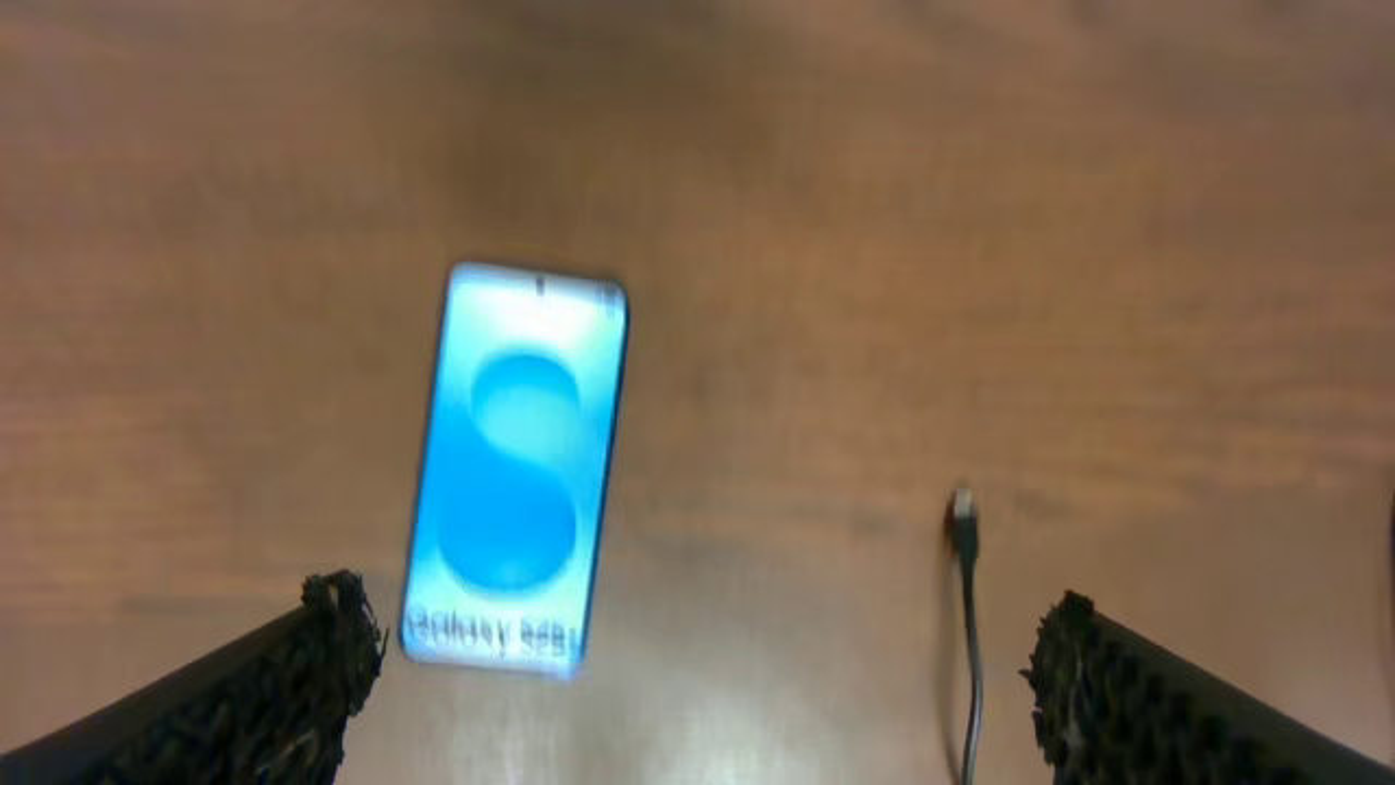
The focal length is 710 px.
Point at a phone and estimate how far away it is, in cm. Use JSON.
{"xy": [535, 325], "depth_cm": 28.6}
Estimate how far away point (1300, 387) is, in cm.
35.4
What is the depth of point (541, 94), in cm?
29.5
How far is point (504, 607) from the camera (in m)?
0.29
